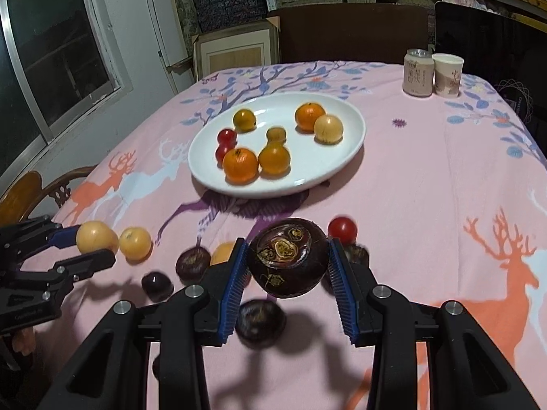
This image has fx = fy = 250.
Estimate how far the can at 418,61 lies from the paper cup at 447,69 in the physical scene.
6.6 centimetres
Determine the physical width of the round dark chestnut-like fruit at 288,253.
3.9 centimetres
